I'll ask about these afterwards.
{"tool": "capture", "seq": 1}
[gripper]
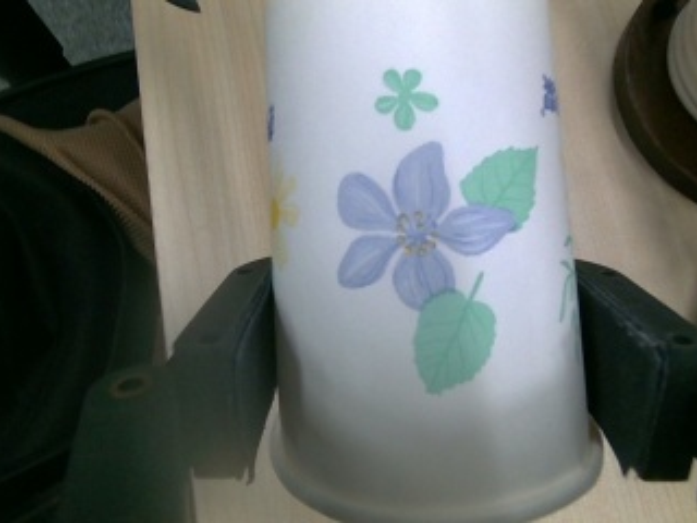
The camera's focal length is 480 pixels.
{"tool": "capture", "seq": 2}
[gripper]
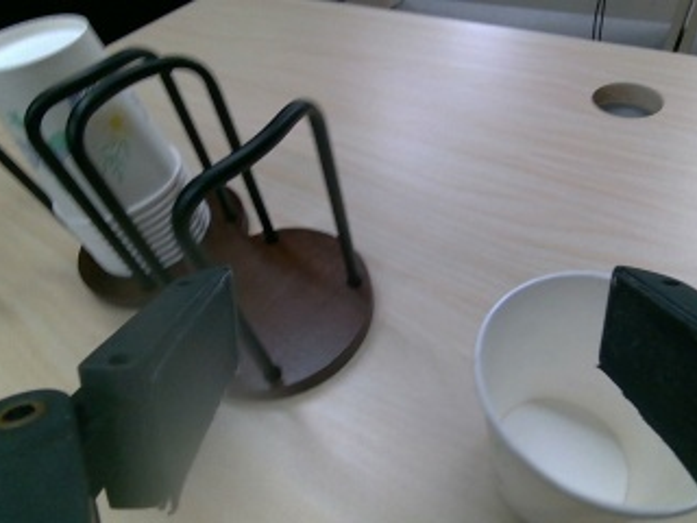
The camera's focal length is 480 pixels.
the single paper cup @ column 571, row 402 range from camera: 203 mm
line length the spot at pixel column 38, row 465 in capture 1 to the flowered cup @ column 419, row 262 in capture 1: 215 mm
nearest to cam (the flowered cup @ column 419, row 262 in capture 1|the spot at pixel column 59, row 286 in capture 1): the flowered cup @ column 419, row 262 in capture 1
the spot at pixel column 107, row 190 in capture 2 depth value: 199 mm
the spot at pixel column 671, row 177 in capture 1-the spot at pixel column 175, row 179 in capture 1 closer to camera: the spot at pixel column 671, row 177 in capture 1
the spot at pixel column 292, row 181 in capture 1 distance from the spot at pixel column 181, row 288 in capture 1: 124 mm
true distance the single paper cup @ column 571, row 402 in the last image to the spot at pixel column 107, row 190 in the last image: 217 mm
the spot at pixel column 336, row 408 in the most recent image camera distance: 222 mm
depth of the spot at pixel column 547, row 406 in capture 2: 204 mm
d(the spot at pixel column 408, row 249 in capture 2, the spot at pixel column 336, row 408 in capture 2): 103 mm
